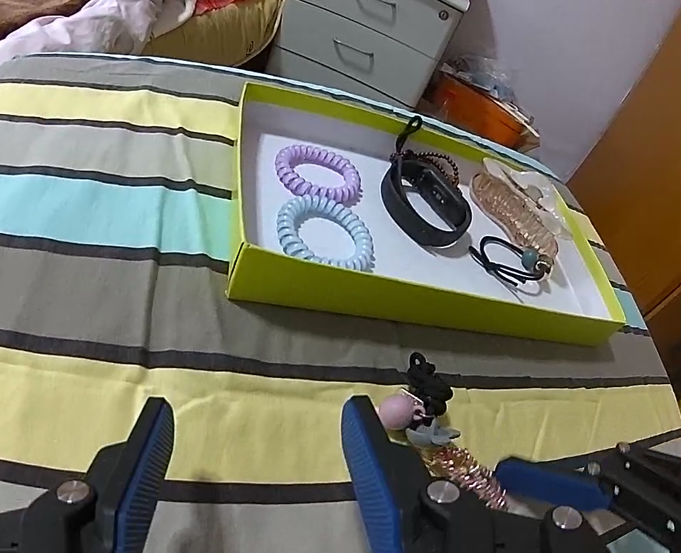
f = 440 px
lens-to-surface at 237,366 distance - 16.9 cm
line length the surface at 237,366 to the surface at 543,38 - 148.4 cm
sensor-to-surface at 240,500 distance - 13.7 cm
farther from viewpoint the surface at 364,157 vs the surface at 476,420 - the surface at 364,157
